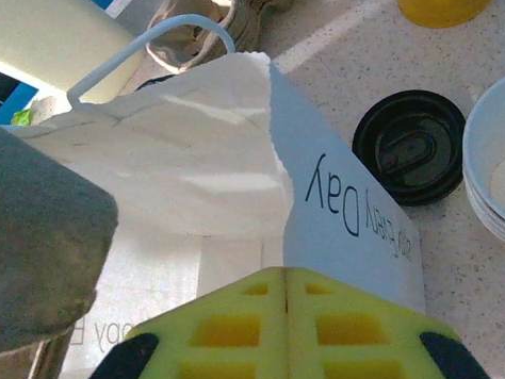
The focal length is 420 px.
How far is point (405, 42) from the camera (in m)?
0.403
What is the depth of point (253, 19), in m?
0.427
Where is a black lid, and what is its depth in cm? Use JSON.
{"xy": [408, 137], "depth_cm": 34.0}
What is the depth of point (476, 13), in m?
0.379
